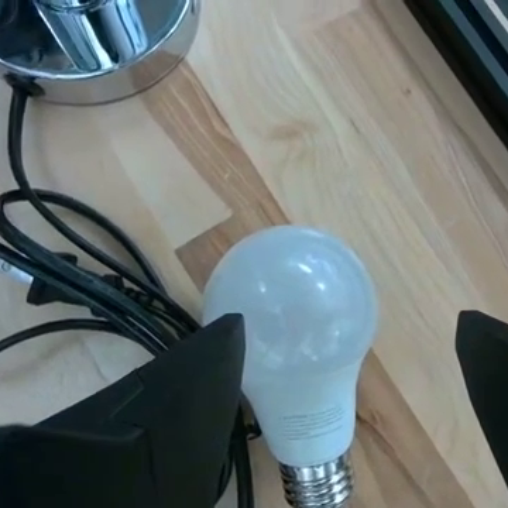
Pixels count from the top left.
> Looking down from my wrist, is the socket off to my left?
Yes.
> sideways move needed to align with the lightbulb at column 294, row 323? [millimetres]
18 to the left
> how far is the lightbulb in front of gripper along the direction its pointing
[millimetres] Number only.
23
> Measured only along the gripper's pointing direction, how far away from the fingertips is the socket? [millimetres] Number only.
96
